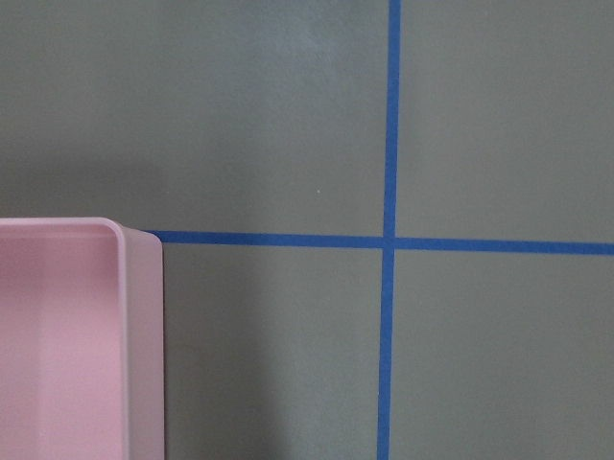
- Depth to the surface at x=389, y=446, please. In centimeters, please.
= 37.0
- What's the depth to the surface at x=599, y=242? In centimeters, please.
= 37.2
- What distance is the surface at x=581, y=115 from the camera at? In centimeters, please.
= 37.2
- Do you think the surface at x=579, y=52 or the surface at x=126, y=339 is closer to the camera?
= surface at x=126, y=339
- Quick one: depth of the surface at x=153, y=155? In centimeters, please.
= 36.9
